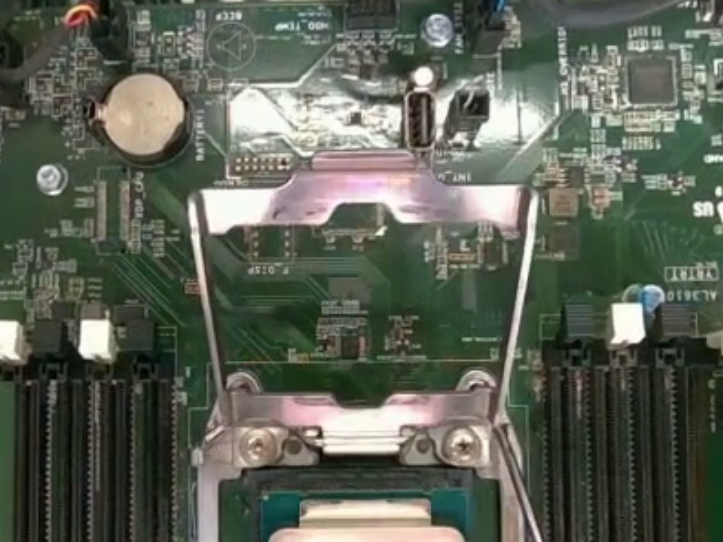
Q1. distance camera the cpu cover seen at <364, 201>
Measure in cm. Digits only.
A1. 17.6

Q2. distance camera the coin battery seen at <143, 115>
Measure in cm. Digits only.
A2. 17.2

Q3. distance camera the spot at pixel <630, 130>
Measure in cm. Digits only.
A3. 18.0

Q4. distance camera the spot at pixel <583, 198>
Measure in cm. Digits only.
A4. 17.8

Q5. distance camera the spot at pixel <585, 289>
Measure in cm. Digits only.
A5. 17.5

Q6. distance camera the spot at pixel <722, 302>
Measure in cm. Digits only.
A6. 17.6

